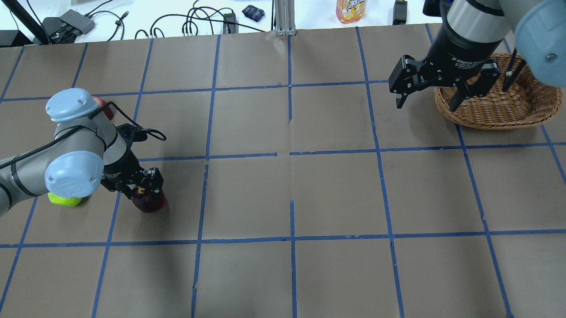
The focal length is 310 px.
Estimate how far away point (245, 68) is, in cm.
102.9
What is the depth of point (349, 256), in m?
0.763
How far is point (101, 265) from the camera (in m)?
0.782
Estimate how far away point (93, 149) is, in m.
0.515
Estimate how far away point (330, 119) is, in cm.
92.7
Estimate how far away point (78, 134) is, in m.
0.511
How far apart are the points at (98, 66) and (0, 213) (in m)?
0.756
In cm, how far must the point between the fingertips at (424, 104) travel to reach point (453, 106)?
4.6
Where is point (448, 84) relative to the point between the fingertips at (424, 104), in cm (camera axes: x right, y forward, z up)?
0.5, -7.0, 2.0
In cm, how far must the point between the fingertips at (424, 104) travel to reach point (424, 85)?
7.8
